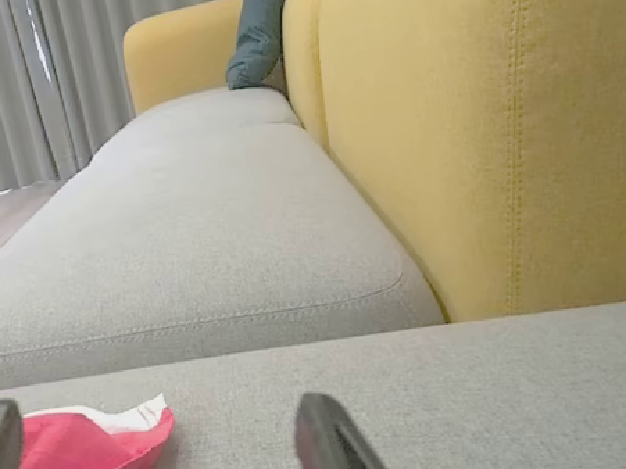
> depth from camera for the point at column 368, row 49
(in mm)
1009
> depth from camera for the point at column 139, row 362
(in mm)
620
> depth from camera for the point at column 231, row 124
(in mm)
1782
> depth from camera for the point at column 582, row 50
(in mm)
548
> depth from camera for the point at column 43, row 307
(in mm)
671
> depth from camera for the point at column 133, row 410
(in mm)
354
